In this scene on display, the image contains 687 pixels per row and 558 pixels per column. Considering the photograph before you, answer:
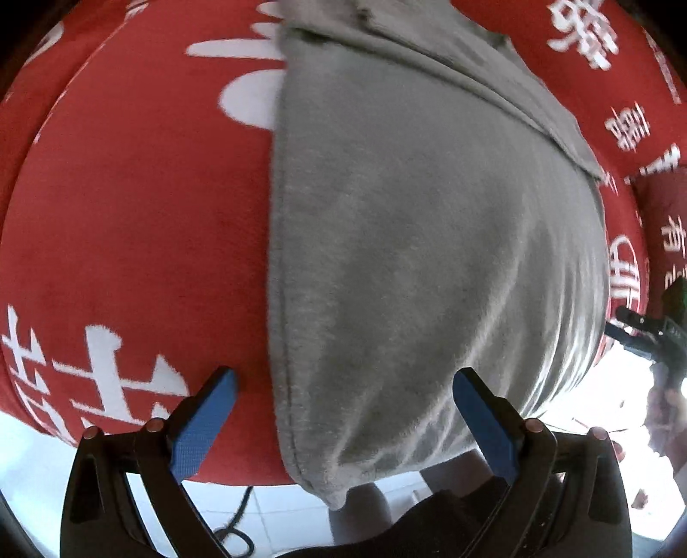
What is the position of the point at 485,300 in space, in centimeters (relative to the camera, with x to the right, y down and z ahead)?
(7.9, 0.6, 13.7)

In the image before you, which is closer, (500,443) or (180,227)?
(500,443)

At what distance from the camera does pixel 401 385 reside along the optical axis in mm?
125

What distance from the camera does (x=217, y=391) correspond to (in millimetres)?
89

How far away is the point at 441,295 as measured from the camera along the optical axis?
0.131m

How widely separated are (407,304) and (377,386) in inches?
1.65

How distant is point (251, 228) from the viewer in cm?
10.3

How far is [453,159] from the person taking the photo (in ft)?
0.434

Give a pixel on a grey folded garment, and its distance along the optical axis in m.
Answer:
(430,241), 0.127 m

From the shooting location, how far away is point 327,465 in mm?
107

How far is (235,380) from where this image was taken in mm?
103

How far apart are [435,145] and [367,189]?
0.056 m

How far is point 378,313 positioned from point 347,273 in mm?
23

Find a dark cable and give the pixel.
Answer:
[241,515]

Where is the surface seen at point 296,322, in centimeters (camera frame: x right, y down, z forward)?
(-2.1, 1.3, 10.8)

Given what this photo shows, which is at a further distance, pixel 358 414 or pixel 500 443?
pixel 358 414

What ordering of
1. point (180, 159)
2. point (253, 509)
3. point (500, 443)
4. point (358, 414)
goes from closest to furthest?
point (500, 443) → point (180, 159) → point (358, 414) → point (253, 509)

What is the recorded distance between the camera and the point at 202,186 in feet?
0.308

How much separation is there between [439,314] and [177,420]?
0.410 ft
